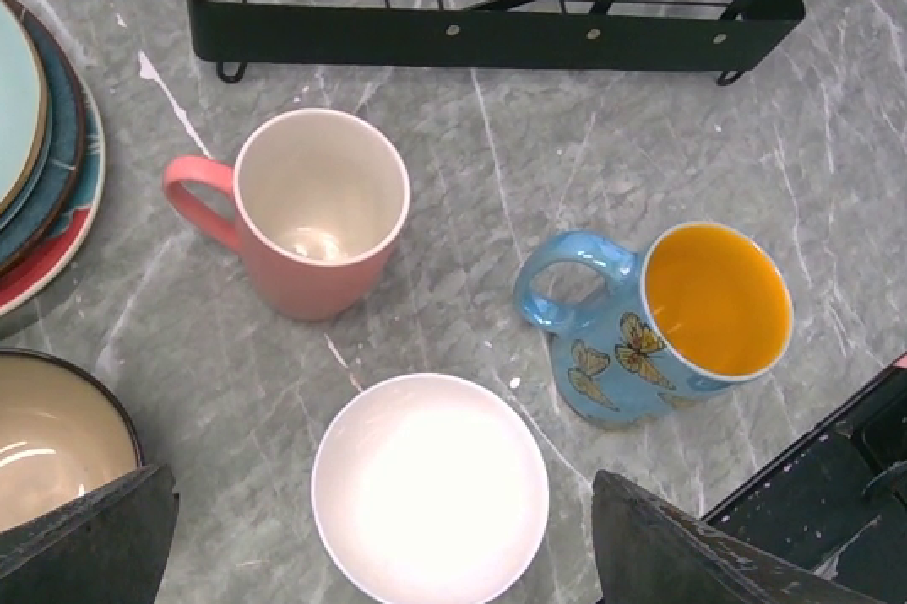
If you push the mug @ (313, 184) toward the centre of the photo, on which side of it are you, right or left? Answer: left
Suppose a fan blew on the mug from the side that faces the centre of the picture. Which way would it get pushed, left or right? Answer: left
